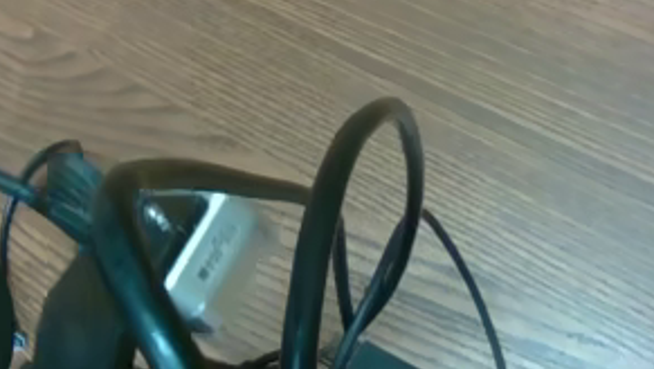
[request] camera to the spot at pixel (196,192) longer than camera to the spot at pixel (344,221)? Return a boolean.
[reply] False
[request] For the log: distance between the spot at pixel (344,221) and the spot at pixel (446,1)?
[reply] ~16.3 cm
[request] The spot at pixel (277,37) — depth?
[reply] ~50.8 cm
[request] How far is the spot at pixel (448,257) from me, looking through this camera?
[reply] ~43.0 cm
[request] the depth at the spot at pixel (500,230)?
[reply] ~43.0 cm
